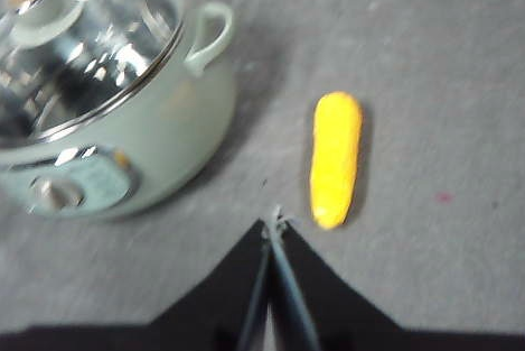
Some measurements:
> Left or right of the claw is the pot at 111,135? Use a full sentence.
With respect to the fingers, the pot at 111,135 is located on the left.
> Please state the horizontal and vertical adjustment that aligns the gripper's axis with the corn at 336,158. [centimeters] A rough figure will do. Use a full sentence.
To center the corn at 336,158 on the tool axis, the gripper moves 5 cm right and 10 cm down.
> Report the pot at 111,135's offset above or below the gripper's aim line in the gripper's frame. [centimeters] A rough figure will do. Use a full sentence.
For the arm to point straight at the pot at 111,135, its up/down shift in the tool frame is 7 cm down.
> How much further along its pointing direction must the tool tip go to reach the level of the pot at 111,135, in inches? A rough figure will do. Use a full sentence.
Only counting the approach direction, the pot at 111,135 is forward of the fingertip plane by 10 in.
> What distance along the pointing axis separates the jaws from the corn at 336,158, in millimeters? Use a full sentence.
The approach-axis offset between the TCP and the corn at 336,158 is 280 mm.
